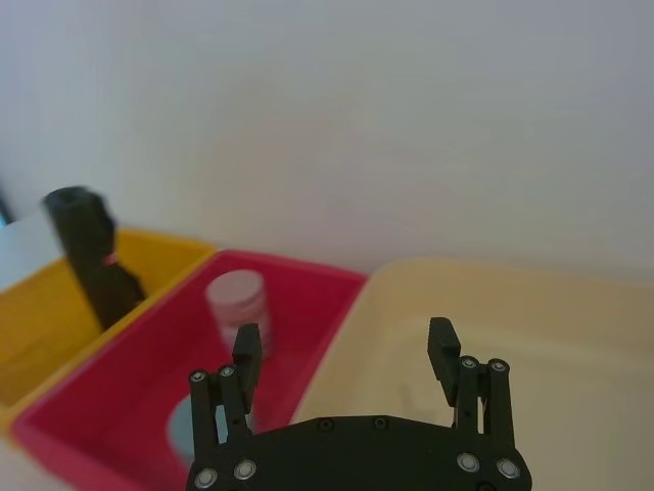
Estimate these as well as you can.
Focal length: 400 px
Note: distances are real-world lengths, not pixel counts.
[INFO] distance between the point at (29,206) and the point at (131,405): 63.9 cm
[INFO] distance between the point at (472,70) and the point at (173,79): 34.6 cm
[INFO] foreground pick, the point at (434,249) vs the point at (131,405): The point at (131,405)
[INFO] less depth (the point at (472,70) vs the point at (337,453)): The point at (337,453)
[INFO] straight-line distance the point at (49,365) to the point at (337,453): 42.3 cm
